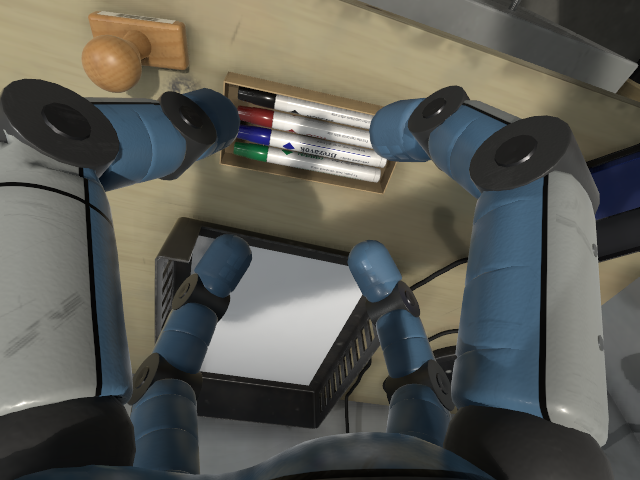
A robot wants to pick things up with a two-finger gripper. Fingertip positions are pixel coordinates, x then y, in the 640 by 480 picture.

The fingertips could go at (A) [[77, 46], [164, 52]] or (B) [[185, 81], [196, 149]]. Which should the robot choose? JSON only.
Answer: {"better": "A", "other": "misses"}

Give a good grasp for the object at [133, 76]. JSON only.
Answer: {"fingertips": [[87, 15], [154, 93]]}

